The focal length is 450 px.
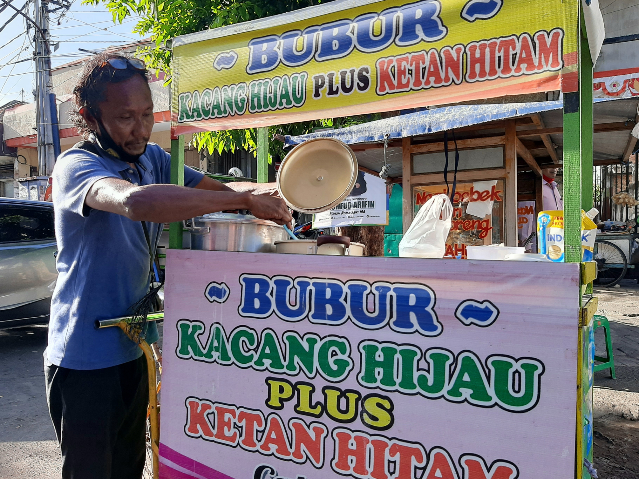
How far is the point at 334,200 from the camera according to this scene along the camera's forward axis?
5.74 ft

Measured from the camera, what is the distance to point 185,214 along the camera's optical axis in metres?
1.34

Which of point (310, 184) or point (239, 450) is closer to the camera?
point (239, 450)

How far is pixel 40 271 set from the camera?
5.00 meters

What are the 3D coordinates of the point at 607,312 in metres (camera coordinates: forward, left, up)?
(6.44, -4.08, -1.04)

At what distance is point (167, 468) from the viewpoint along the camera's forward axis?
168 centimetres

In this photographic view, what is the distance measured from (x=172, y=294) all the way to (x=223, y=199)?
535 millimetres

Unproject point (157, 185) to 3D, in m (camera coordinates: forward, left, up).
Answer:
(1.32, 0.48, 0.16)

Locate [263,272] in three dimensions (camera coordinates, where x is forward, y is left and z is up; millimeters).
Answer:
(1525, 191, -113)

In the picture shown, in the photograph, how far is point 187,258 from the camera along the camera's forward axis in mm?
1677

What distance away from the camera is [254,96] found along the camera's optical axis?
1.66 m

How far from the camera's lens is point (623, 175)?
11411 mm

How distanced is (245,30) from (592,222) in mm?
1581

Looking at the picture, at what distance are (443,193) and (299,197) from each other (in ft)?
9.64

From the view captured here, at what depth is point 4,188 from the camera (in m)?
16.2

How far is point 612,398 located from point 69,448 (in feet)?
12.2

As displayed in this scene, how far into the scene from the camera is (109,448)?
1.58 metres

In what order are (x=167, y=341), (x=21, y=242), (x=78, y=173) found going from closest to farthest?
(x=78, y=173) < (x=167, y=341) < (x=21, y=242)

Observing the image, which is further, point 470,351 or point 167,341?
point 167,341

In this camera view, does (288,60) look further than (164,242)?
No

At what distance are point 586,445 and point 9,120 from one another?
59.0 ft

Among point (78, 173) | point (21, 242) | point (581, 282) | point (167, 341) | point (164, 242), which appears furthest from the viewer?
point (164, 242)

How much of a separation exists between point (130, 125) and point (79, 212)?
376 mm
